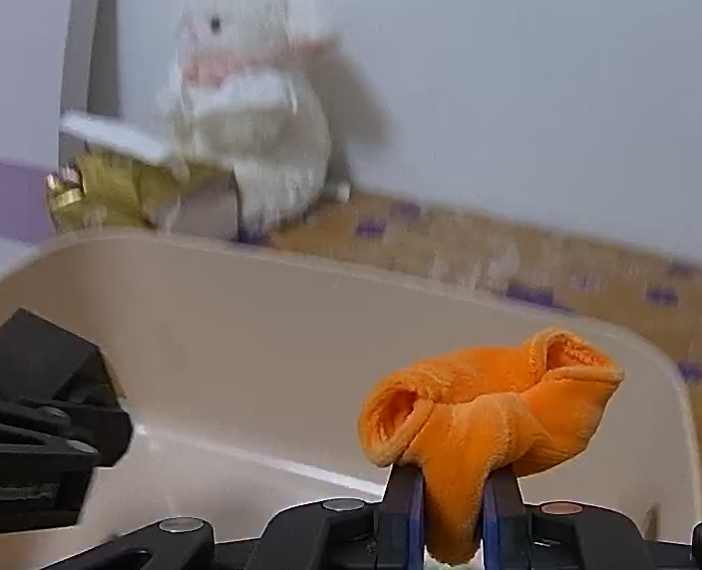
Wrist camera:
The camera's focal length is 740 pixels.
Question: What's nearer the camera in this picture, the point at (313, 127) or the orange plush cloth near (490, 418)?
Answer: The nearer one is the orange plush cloth near (490, 418).

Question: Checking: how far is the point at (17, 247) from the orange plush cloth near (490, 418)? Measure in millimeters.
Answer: Roughly 775 mm.

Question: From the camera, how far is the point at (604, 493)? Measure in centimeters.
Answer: Roughly 30.4 cm from the viewpoint.

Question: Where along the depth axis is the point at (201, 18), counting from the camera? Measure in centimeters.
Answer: Roughly 58.2 cm.

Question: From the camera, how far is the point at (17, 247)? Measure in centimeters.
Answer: It's about 78.4 cm away.

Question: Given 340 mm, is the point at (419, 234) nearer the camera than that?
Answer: nope

